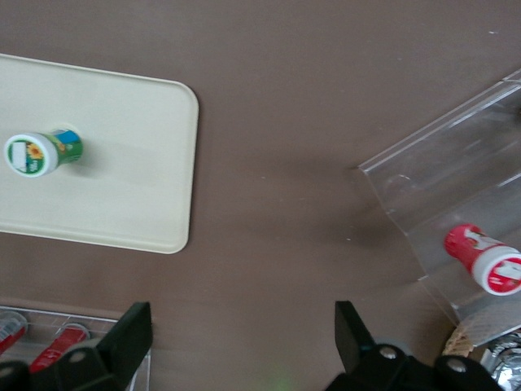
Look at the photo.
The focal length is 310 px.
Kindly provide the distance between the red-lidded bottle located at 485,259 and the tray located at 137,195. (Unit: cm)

46.8 centimetres.

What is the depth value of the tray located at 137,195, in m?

0.487 metres.

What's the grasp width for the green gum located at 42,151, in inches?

2.0 inches.

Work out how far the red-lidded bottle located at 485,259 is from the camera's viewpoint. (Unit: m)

0.341 metres.

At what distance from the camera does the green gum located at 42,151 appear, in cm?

38.1 centimetres.

